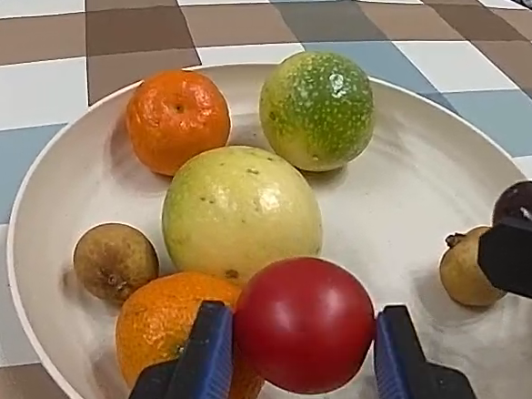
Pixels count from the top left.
The true width of the green fruit at 316,106 is 5.5 cm.
In camera coordinates, the green fruit at 316,106 has a depth of 26.2 cm.
Comparing the red tomato at 306,316 with the cream plate, the object at greater depth is the cream plate.
